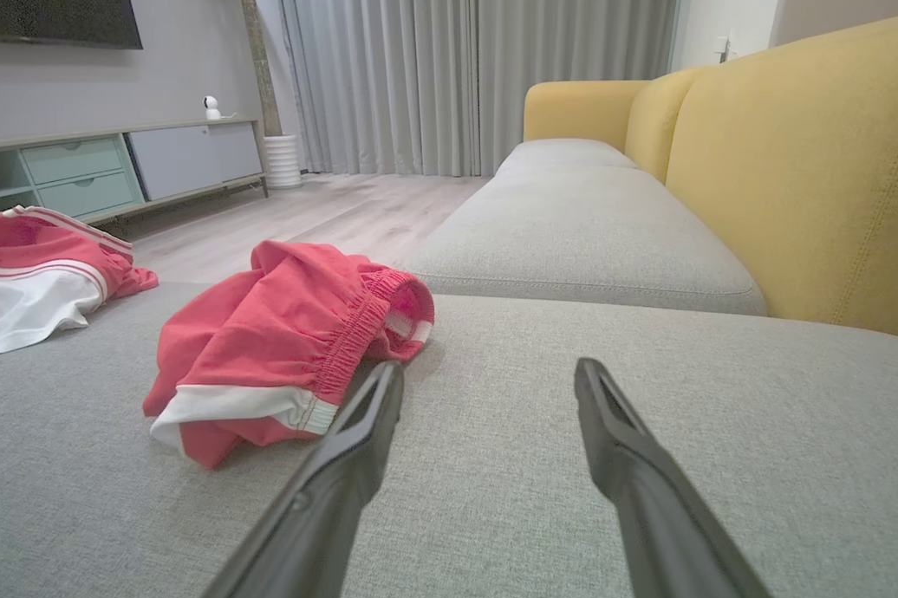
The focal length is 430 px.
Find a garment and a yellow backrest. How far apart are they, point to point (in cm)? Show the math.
Garment: pixel (263, 345), depth: about 22.2 cm
Yellow backrest: pixel (853, 165), depth: about 48.6 cm
Difference in the image plane: about 58.9 cm
Depth difference = 48.6 - 22.2 = 26.4 cm
Straight-line distance = sqrt(difference in the image plane^2 + depth difference^2) = sqrt(58.9^2 + 26.4^2) = 64.5 cm
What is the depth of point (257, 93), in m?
3.105
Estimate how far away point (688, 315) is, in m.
0.418
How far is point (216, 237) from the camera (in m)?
2.061
